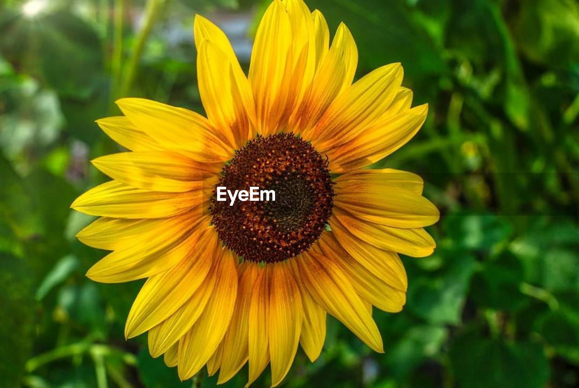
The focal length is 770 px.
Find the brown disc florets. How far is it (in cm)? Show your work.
Pixel: (288, 205)
Endpoints: (244, 258), (303, 140)
Apparent size = √((303 − 244)² + (258 − 140)²) = 132 px
Real size ≈ 5.7 cm
Depth = focal length × real size / apparent size = 770 × 5.7 / 132 = 33.2 cm
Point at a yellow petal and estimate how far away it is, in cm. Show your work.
Pixel: (223, 84)
Endpoints: (200, 16), (242, 144)
Apparent size = √((242 − 200)² + (144 − 16)²) = 135 px
Real size ≈ 5.4 cm
Depth = focal length × real size / apparent size = 770 × 5.4 / 135 = 30.8 cm
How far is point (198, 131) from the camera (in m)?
0.32
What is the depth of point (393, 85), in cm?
32.0
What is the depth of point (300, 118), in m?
0.32
